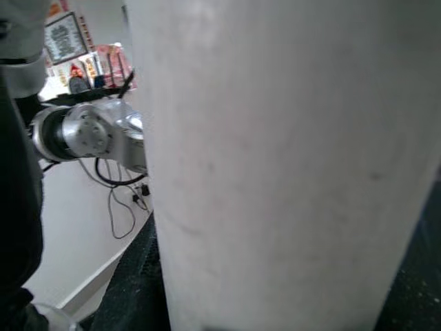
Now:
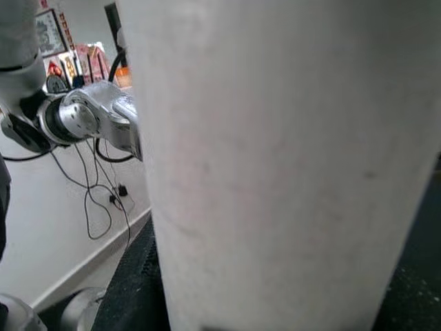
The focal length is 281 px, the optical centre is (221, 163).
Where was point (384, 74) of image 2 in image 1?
out of view
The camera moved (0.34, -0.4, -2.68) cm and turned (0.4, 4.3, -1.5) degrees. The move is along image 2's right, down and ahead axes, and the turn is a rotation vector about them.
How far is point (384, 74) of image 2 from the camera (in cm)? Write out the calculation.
In image 1: out of view, so can't triangulate
Depth by eye ≈ 4.9 cm
